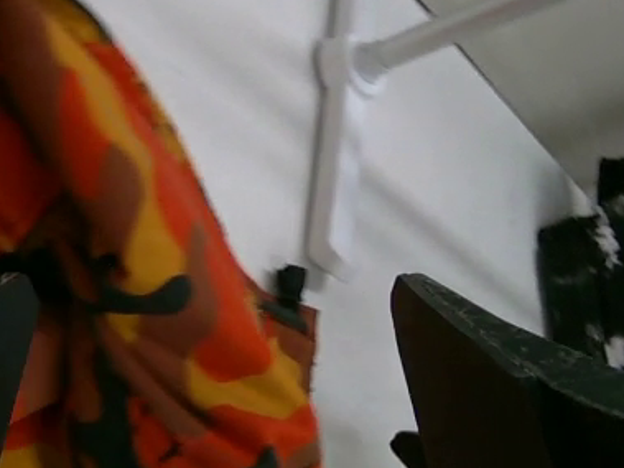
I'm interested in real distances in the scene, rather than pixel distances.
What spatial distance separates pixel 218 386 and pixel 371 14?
408mm

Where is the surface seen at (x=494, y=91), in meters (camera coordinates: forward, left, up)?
(0.827, -0.225, 0.178)

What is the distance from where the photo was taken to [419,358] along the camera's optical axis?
0.132 meters

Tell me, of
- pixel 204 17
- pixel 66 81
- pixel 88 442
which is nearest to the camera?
pixel 66 81

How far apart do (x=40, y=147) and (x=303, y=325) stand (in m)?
0.239

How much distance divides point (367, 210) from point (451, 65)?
0.253m

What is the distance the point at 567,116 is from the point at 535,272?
0.776 ft

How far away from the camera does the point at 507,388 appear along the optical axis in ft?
0.298

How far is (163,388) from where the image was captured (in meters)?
0.248

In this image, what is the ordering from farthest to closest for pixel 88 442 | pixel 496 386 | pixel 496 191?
pixel 496 191 → pixel 88 442 → pixel 496 386

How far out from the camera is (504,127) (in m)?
0.767

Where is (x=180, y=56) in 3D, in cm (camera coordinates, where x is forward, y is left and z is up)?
(41.4, 8.7, 11.7)

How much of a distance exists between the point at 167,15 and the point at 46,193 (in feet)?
0.693

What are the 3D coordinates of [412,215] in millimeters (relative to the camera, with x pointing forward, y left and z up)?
(584, -87, 17)

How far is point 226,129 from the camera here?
43.3cm

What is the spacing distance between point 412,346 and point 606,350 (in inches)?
25.46

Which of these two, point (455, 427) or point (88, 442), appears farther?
point (88, 442)

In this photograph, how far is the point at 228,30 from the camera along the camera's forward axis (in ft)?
1.490

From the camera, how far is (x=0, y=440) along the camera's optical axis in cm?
12.3

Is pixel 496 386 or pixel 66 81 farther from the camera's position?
pixel 66 81

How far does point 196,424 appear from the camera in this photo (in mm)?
247

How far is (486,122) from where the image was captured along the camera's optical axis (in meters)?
0.734

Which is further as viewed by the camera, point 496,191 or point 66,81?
point 496,191
